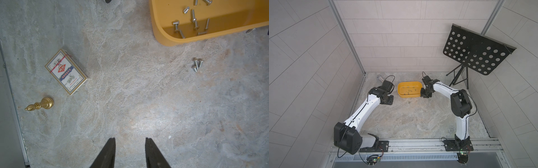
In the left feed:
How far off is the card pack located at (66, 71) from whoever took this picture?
21.8 centimeters
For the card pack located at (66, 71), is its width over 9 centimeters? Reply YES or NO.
NO
